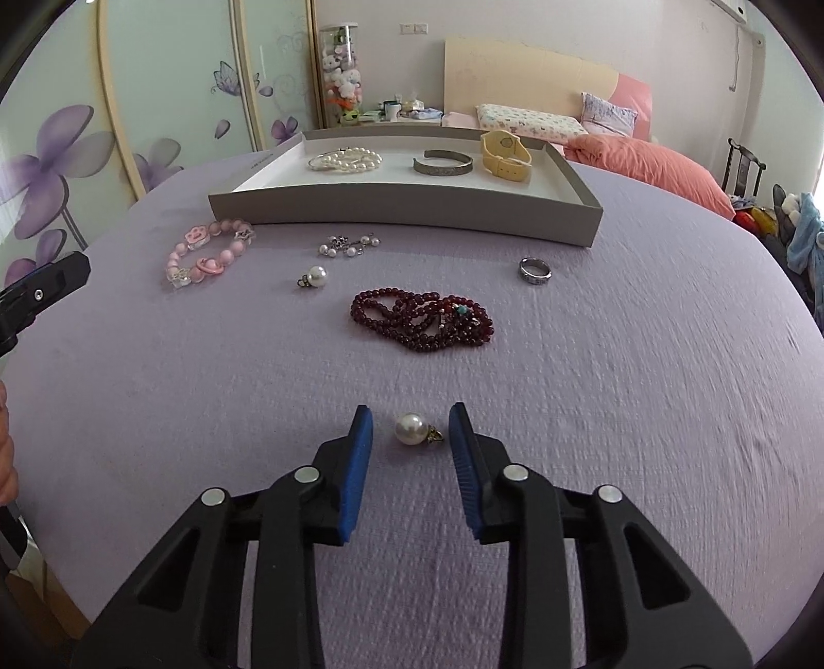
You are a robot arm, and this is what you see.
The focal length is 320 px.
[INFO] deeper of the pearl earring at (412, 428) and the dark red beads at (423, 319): the dark red beads
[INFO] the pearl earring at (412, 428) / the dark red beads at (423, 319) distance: 6.4 cm
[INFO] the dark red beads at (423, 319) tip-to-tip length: 7.4 cm
